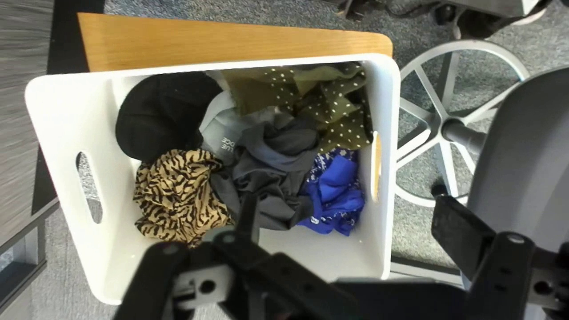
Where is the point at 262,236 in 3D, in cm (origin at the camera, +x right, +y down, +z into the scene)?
(-3.9, 12.5, 54.1)

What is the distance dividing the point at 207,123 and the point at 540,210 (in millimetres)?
515

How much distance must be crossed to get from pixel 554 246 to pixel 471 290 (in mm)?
604

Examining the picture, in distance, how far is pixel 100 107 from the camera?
1.432 ft

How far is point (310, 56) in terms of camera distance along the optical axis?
47.1 cm

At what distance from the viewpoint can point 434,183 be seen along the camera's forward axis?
4.024 ft

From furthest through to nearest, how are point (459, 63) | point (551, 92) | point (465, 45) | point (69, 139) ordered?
point (459, 63), point (465, 45), point (551, 92), point (69, 139)

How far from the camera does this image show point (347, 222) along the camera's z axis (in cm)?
49.6

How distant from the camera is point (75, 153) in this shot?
1.292 ft

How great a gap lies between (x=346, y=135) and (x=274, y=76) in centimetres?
11.8

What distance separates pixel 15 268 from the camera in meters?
1.317

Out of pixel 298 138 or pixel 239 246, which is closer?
pixel 239 246

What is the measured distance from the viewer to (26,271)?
4.334 feet

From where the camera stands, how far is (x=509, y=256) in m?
0.101

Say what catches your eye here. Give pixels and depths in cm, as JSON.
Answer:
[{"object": "animal print clothing", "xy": [179, 195], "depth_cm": 44.8}, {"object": "dark grey garment", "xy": [276, 160], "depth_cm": 38.6}]

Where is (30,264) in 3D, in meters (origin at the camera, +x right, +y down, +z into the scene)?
(-1.058, 0.426, 1.350)

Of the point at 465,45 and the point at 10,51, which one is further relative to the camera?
the point at 465,45

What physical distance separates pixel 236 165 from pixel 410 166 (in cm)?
95.5
